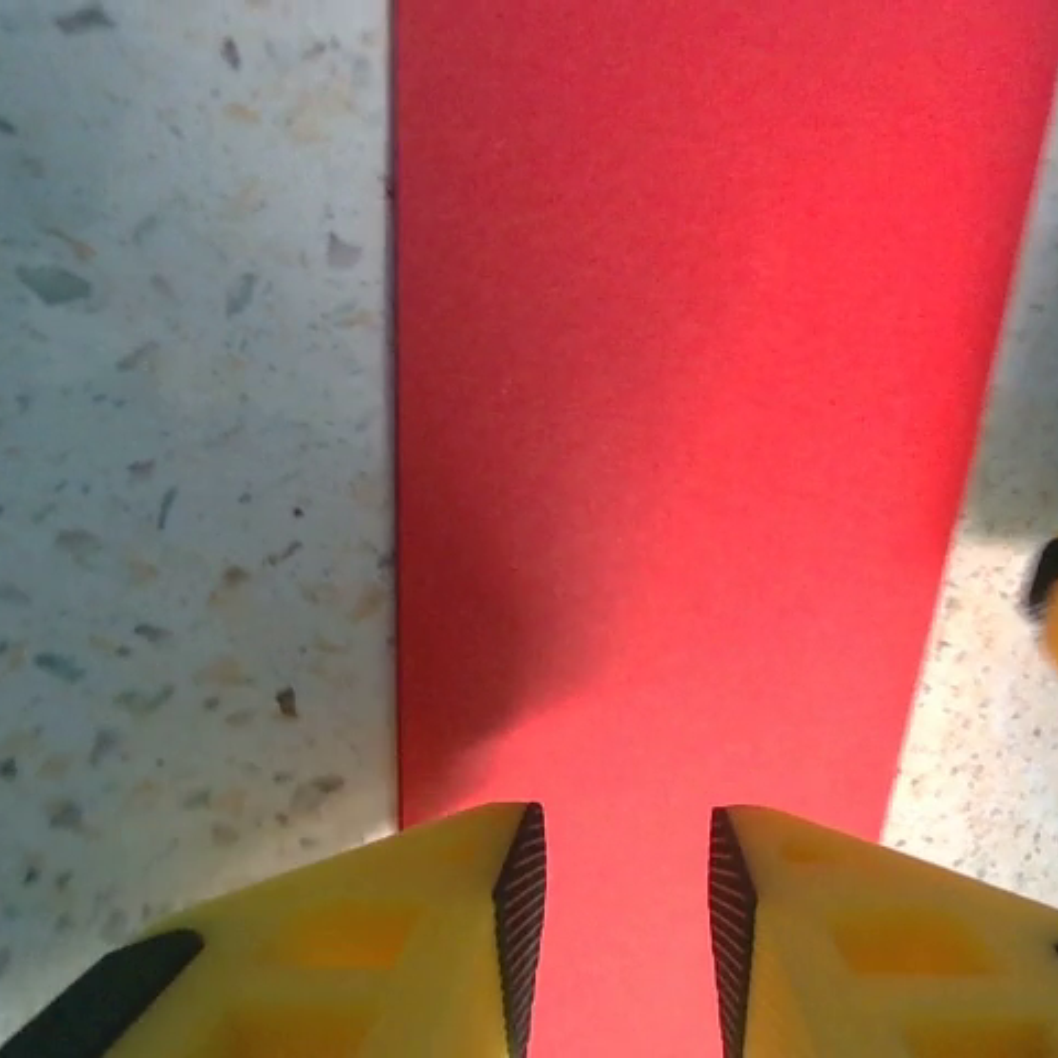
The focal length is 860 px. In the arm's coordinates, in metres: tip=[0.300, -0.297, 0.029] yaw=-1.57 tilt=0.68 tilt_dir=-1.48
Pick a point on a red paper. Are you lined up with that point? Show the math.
Red paper: at (704, 331)
Going straight down, the gripper lands at: (530, 754)
Gap right in the picture ≈ 0.026 m
Gap up in the picture ≈ 0.050 m
Picture right, in the arm's axes = (cos(yaw), sin(yaw)) = (cos(-1.57), sin(-1.57)) = (0.001, -1.000)
Picture up, in the arm's axes = (-sin(yaw), cos(yaw)) = (1.000, 0.001)
Move = gap right × picture right + gap up × picture up = 0.026 × (0.001, -1.000) + 0.050 × (1.000, 0.001) = (0.050, -0.026) m
Target = tip + move = (0.300, -0.297) + (0.050, -0.026) = (0.350, -0.323) m
Distance to move = √(0.050² + (-0.026)²) = 0.056 m
Lined up (within 0.02 m)? 0.056 ≥ 0.02, so no
